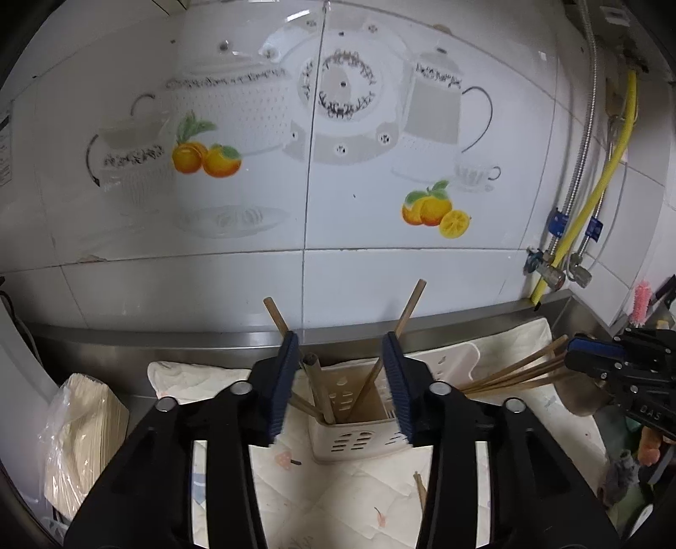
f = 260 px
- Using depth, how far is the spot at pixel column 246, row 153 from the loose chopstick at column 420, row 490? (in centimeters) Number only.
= 41.7
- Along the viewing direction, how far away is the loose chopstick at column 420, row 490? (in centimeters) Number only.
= 22.9
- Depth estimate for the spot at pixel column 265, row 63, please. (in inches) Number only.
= 6.1
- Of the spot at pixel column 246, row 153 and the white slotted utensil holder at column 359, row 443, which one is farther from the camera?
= white slotted utensil holder at column 359, row 443
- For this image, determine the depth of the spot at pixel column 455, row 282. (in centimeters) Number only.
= 34.3
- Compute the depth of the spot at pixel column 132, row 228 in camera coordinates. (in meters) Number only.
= 0.197
